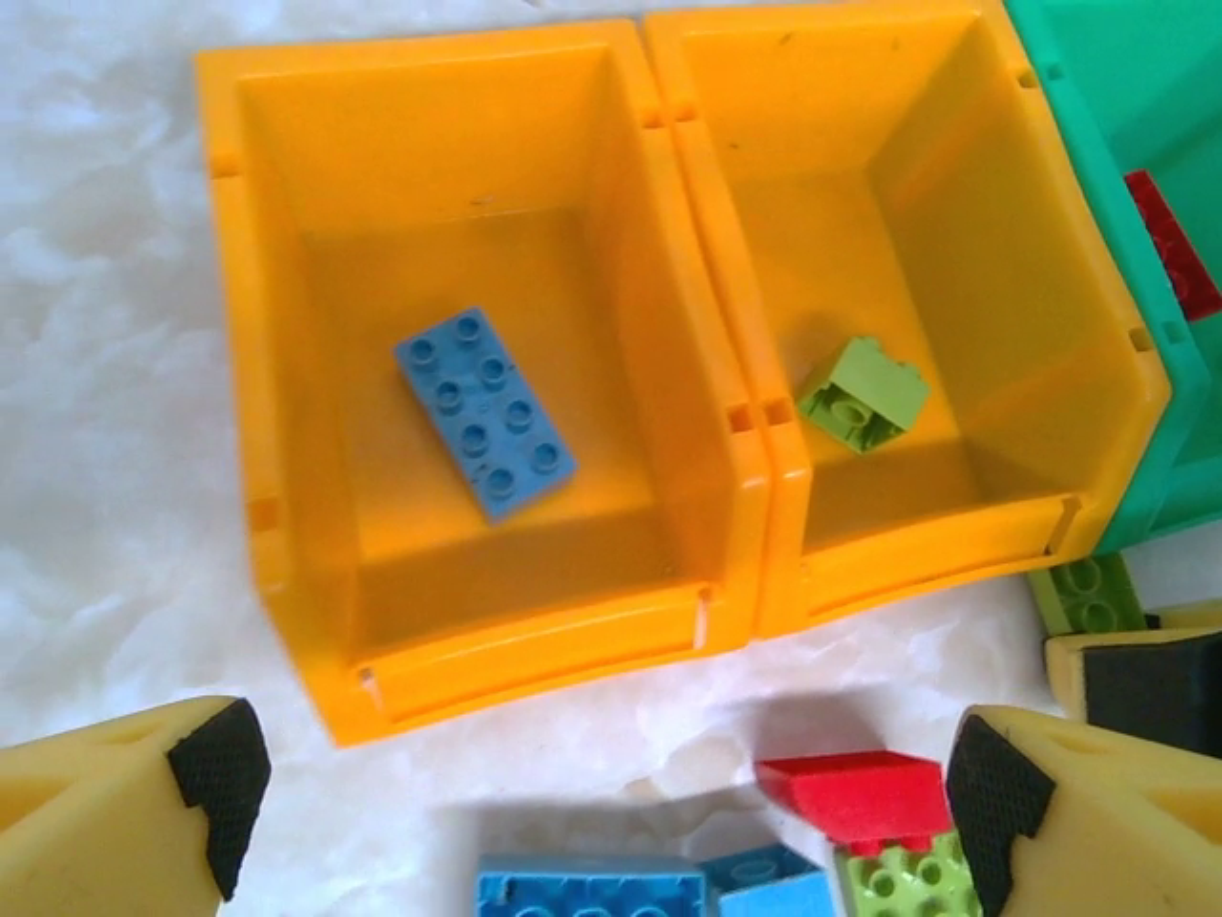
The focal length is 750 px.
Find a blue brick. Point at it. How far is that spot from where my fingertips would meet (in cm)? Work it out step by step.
Where the fingertips would meet: pixel (604, 738), depth ≈ 9.4 cm
Blue brick: pixel (487, 411), depth ≈ 23.8 cm
Forward = object depth - fingertip depth = 23.8 - 9.4 = 14.4 cm
Right of the fingertips ≈ -3.6 cm
Down from the fingertips ≈ -5.1 cm
Distance = sqrt(forward^2 + right^2 + down^2) = sqrt(14.4^2 + (-3.6)^2 + (-5.1)^2) = 15.7 cm
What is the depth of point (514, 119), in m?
0.235
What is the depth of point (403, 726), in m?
0.200
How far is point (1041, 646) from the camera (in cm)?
26.7
